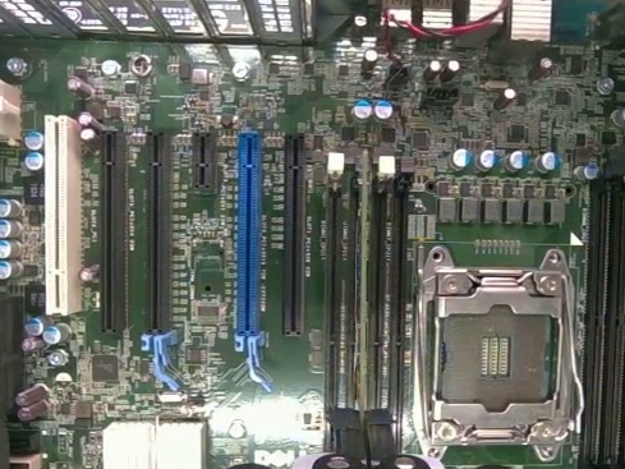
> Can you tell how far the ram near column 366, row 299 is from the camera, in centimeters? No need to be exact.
23 cm
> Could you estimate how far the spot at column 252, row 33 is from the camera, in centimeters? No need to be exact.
23 cm
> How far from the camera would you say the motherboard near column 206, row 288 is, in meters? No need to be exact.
0.24 m
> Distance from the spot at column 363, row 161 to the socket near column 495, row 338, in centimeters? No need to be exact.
10 cm
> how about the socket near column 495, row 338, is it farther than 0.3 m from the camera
no
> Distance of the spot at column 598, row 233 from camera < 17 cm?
no
